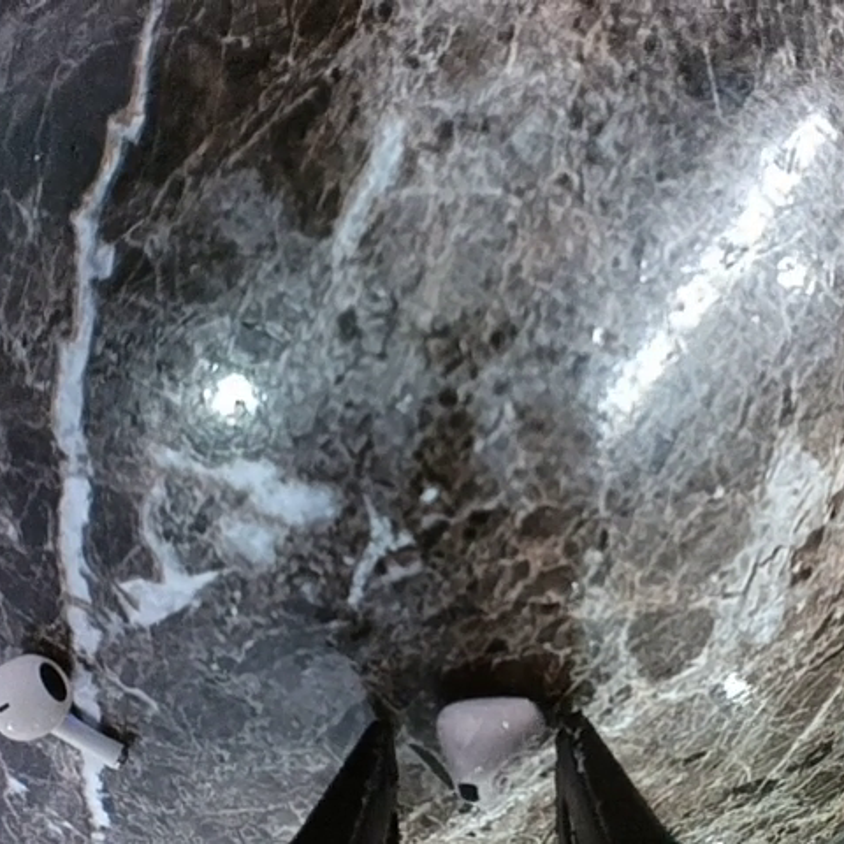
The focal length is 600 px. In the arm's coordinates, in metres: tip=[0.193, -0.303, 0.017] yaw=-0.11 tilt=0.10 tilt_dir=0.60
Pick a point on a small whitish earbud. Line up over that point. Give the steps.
Small whitish earbud: at (486, 730)
Going straight down, the gripper lands at: (479, 744)
Gap right in the picture ≈ 0.000 m
Gap up in the picture ≈ 0.008 m
Picture right, in the arm's axes = (cos(yaw), sin(yaw)) = (cos(-0.11), sin(-0.11)) = (0.994, -0.110)
Picture up, in the arm's axes = (-sin(yaw), cos(yaw)) = (0.110, 0.994)
Move = gap right × picture right + gap up × picture up = 0.000 × (0.994, -0.110) + 0.008 × (0.110, 0.994) = (0.001, 0.008) m
Target = tip + move = (0.193, -0.303) + (0.001, 0.008) = (0.194, -0.295) m
Distance to move = √(0.001² + 0.008²) = 0.008 m
Lined up already (within 0.02 m)? 0.008 < 0.02, so yes
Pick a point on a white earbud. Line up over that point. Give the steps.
White earbud: at (29, 698)
Going straight down, the gripper lands at: (479, 744)
Gap right in the picture ≈ -0.080 m
Gap up in the picture ≈ 0.011 m
Picture right, in the arm's axes = (cos(yaw), sin(yaw)) = (cos(-0.11), sin(-0.11)) = (0.994, -0.110)
Picture up, in the arm's axes = (-sin(yaw), cos(yaw)) = (0.110, 0.994)
Move = gap right × picture right + gap up × picture up = -0.080 × (0.994, -0.110) + 0.011 × (0.110, 0.994) = (-0.078, 0.020) m
Target = tip + move = (0.193, -0.303) + (-0.078, 0.020) = (0.115, -0.283) m
Distance to move = √((-0.078)² + 0.020²) = 0.081 m
Lined up already (within 0.02 m)? 0.081 ≥ 0.02, so no
